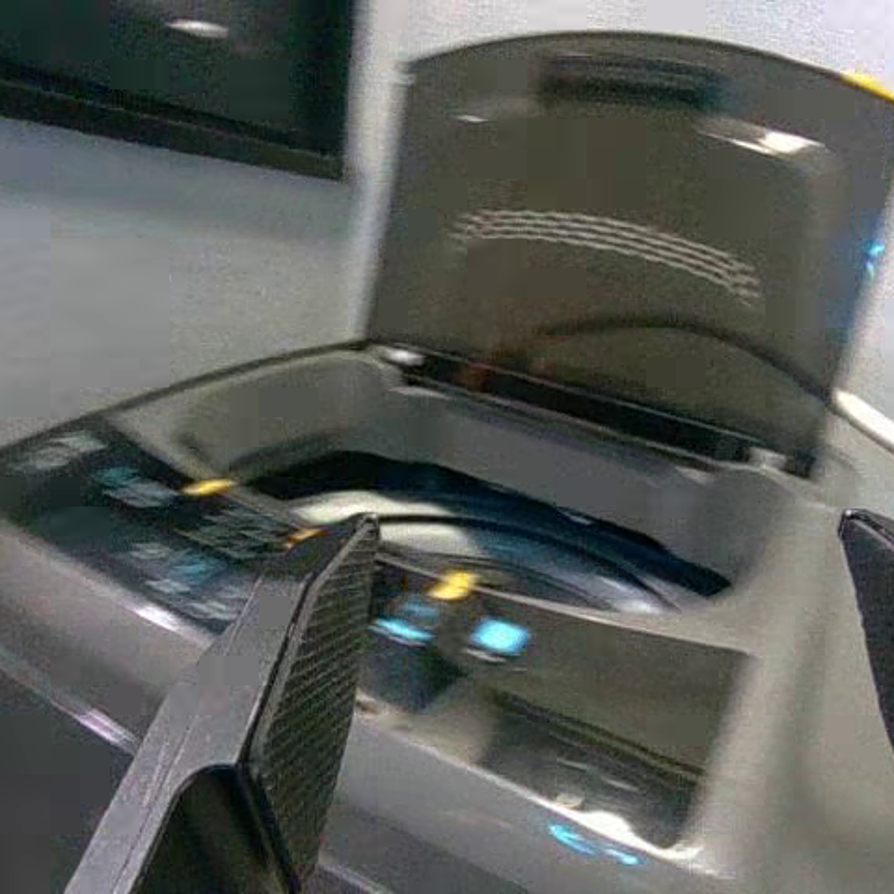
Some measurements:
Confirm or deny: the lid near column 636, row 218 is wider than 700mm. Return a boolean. false
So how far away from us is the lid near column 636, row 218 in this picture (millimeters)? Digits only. 565
